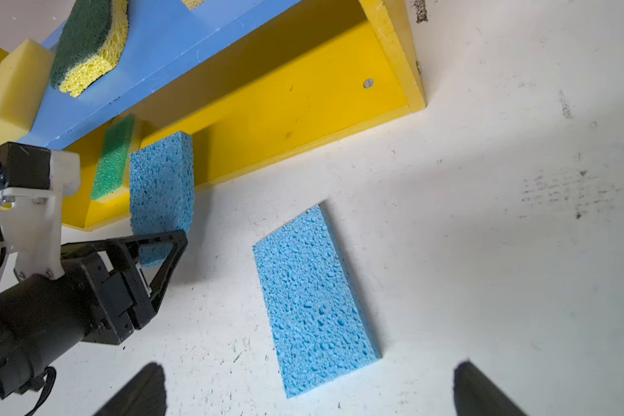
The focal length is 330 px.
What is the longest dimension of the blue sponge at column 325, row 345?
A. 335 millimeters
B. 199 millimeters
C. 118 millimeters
C.
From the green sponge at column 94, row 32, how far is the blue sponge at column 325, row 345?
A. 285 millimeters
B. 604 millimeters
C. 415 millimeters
A.
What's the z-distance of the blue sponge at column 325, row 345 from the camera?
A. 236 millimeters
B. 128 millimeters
A.
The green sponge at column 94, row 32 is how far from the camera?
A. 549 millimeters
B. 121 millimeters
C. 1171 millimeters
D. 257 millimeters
D.
